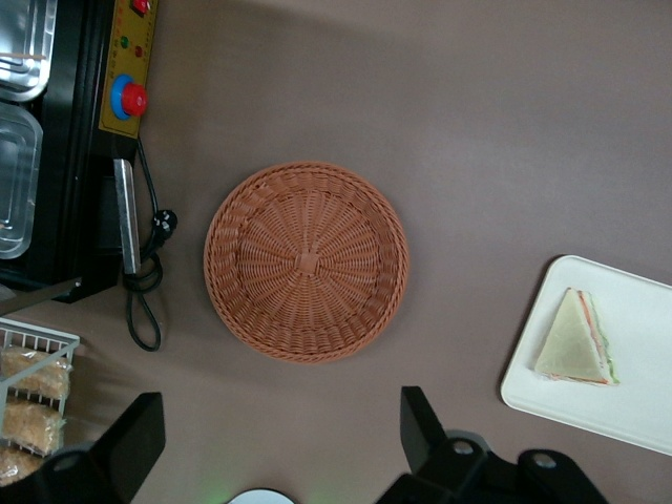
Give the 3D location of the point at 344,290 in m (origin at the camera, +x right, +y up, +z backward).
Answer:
(0.009, -0.051, -0.632)

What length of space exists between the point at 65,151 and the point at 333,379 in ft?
1.62

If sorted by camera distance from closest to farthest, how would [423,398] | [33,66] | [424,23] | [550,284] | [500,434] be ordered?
[423,398] < [33,66] < [424,23] < [550,284] < [500,434]

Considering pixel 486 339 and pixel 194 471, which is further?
pixel 194 471

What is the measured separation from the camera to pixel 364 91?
1.968ft

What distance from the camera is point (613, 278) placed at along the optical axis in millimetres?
636

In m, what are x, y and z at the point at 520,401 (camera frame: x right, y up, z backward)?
(0.299, -0.238, -0.668)

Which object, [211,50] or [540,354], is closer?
[211,50]

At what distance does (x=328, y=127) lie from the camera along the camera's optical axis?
0.61 m

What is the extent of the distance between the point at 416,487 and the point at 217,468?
0.72 metres

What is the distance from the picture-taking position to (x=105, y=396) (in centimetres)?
67.8

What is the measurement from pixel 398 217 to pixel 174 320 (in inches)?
15.48

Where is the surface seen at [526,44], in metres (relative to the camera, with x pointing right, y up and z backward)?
(0.273, 0.309, -0.587)

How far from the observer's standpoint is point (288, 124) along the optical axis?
608mm

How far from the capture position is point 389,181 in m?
0.62

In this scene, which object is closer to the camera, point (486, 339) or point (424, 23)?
point (424, 23)

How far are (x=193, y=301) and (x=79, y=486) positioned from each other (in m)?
0.58

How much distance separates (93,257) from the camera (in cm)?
55.7

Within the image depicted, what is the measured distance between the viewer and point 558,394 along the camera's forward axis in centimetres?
66.6

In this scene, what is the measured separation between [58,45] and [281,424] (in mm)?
611

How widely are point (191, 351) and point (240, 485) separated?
0.836 feet

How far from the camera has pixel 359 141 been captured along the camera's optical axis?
0.61 m

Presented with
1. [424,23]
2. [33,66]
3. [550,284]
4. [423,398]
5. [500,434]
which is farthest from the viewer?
[500,434]
